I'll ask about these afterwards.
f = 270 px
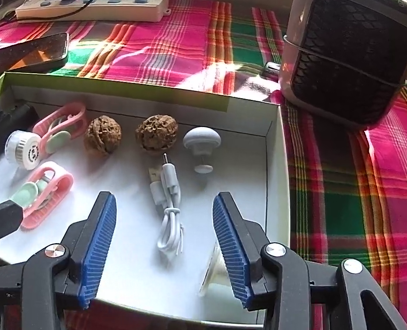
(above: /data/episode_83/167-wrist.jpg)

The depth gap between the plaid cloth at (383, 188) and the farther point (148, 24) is 4.9 inches.
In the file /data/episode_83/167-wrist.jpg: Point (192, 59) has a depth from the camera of 10.9 inches.
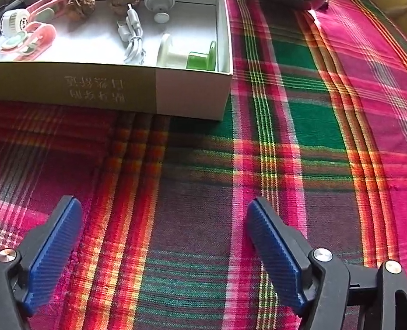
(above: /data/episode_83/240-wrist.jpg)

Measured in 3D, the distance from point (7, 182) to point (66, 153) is 1.5 inches.
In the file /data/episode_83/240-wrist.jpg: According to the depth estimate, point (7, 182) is 4.6 inches from the camera.
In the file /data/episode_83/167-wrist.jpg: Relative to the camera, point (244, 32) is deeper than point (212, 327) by 8.0 inches.
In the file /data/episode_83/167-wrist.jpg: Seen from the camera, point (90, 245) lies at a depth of 3.2 inches.
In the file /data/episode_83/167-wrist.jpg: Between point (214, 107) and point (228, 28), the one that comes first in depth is point (214, 107).
